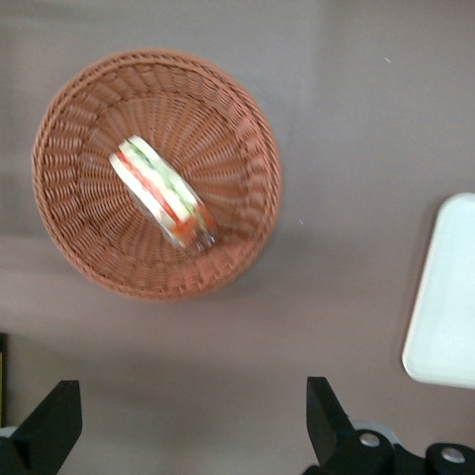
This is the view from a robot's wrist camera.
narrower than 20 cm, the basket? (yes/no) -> no
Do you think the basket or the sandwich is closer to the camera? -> the sandwich
